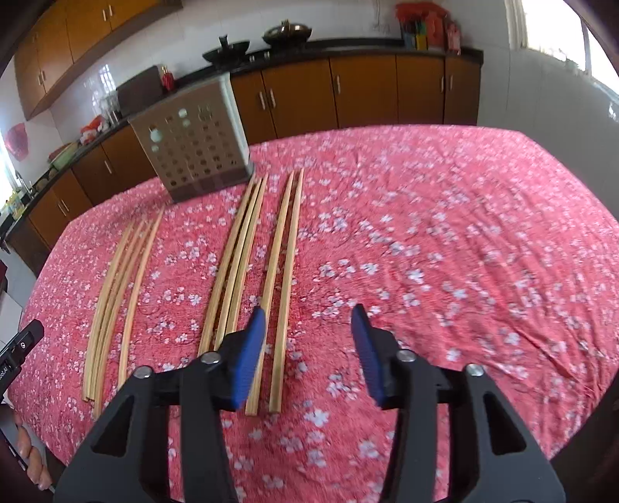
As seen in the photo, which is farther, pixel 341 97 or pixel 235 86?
pixel 341 97

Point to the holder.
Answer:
[194, 140]

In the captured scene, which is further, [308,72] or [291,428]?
[308,72]

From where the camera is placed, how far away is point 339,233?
0.696 ft

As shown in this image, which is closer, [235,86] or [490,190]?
[490,190]

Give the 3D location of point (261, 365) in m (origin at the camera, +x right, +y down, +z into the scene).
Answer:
(-0.031, 0.074, 0.142)

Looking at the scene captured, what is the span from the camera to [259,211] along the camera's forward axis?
250 mm

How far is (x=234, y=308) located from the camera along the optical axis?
6.67 inches

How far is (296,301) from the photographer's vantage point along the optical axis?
0.17m

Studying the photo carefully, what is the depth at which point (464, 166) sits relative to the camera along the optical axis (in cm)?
26.8

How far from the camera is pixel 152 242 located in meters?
0.25

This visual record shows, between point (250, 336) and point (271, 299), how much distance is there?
0.08 meters

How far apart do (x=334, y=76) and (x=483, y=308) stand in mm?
1395

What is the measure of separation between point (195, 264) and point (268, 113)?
50.12 inches

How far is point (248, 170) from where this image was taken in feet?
0.96

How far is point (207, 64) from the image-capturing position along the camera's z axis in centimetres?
124.7

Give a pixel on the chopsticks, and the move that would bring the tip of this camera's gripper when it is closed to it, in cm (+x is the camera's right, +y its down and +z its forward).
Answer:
(288, 271), offset (-1.7, -2.1, 5.7)

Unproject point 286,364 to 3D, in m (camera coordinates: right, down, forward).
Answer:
(-0.014, 0.073, 0.142)

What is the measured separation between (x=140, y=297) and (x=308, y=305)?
174 millimetres
